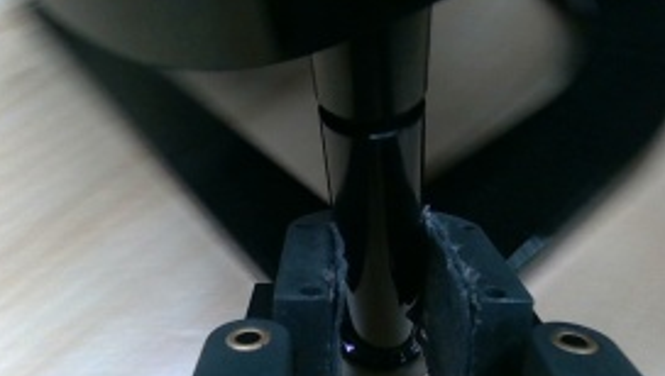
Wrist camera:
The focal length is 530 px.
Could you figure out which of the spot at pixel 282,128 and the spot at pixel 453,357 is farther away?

the spot at pixel 282,128

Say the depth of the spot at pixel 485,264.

0.082 m

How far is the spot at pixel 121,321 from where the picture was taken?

0.144 m

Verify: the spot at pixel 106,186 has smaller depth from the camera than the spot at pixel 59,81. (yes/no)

yes

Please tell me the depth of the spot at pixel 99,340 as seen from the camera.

0.140 m

